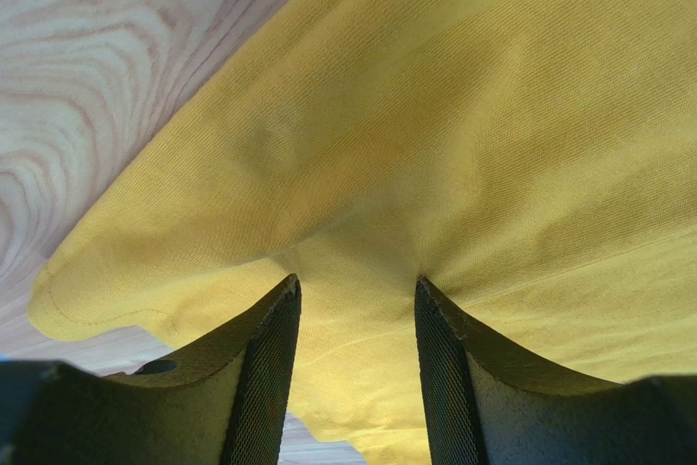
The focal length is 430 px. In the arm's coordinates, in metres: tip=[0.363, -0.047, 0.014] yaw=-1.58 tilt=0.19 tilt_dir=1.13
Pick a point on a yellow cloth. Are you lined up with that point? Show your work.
Yellow cloth: pixel (504, 140)
Where the gripper would land: (357, 280)
Error right in the picture ≈ 0.035 m
Error up in the picture ≈ 0.061 m
Picture right, in the arm's axes = (cos(yaw), sin(yaw)) = (cos(-1.58), sin(-1.58)) = (-0.009, -1.000)
Picture up, in the arm's axes = (-sin(yaw), cos(yaw)) = (1.000, -0.009)
Move = error right × picture right + error up × picture up = 0.035 × (-0.009, -1.000) + 0.061 × (1.000, -0.009) = (0.061, -0.036) m
Goal = tip + move = (0.363, -0.047) + (0.061, -0.036) = (0.424, -0.083) m
Length of the move = √(0.061² + (-0.036)²) = 0.071 m
Lined up (within 0.02 m)? 0.071 ≥ 0.02, so no
